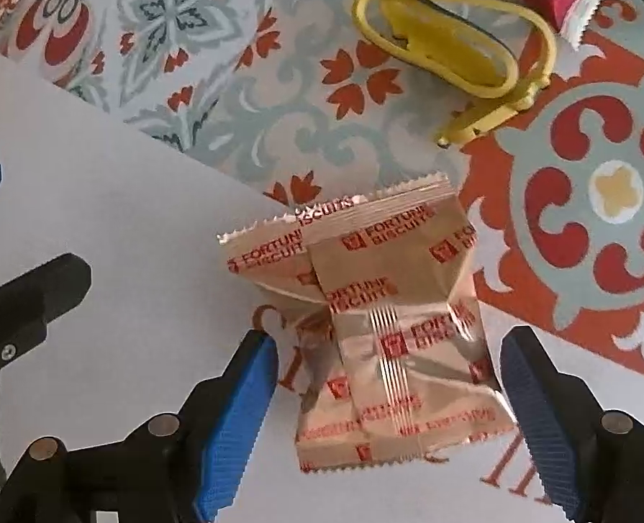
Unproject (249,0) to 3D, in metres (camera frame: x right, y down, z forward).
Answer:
(-0.032, -0.101, 0.152)

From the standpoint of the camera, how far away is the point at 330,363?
0.349 feet

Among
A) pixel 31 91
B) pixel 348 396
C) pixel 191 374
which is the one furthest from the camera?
pixel 31 91

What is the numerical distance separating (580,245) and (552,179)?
0.074 ft

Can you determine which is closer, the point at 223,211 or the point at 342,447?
the point at 342,447

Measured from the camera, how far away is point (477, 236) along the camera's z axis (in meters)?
0.130

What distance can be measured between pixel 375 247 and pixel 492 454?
8.0 cm

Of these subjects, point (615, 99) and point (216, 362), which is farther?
point (216, 362)

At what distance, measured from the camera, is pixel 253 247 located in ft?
0.402

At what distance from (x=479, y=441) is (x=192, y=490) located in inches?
3.81

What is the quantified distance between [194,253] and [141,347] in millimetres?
46

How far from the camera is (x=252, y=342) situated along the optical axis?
11.4 centimetres

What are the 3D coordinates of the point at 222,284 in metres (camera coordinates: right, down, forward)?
(-0.035, 0.008, 0.154)

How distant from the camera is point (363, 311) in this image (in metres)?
0.103

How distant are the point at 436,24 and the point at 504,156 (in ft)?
0.152

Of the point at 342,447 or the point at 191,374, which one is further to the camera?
the point at 191,374

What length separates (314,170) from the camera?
0.473 ft

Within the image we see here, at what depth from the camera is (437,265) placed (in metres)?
0.110

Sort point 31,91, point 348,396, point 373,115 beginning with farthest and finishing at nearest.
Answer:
point 31,91 → point 373,115 → point 348,396

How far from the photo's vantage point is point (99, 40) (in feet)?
0.574

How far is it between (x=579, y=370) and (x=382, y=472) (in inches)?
2.90

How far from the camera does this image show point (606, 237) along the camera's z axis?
11.8 cm

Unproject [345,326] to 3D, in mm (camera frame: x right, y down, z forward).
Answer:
(5, 15, 103)
